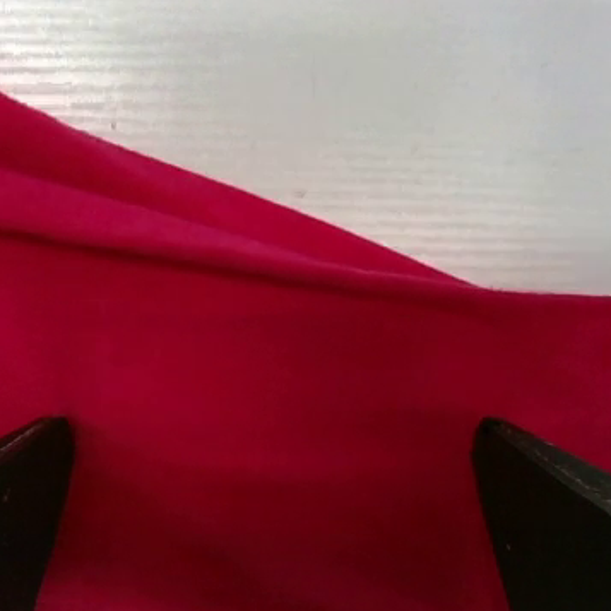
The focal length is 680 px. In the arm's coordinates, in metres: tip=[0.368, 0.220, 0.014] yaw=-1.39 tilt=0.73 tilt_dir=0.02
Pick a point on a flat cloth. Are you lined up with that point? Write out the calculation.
Flat cloth: at (240, 360)
Going straight down, the gripper lands at: (268, 433)
Gap right in the picture ≈ -0.006 m
Gap up in the picture ≈ 0.016 m
Picture right, in the arm's axes = (cos(yaw), sin(yaw)) = (cos(-1.39), sin(-1.39)) = (0.180, -0.984)
Picture up, in the arm's axes = (-sin(yaw), cos(yaw)) = (0.984, 0.180)
Move = gap right × picture right + gap up × picture up = -0.006 × (0.180, -0.984) + 0.016 × (0.984, 0.180) = (0.015, 0.009) m
Target = tip + move = (0.368, 0.220) + (0.015, 0.009) = (0.383, 0.229) m
Length of the move = √(0.015² + 0.009²) = 0.017 m
Lined up (within 0.02 m)? 0.017 < 0.02, so yes
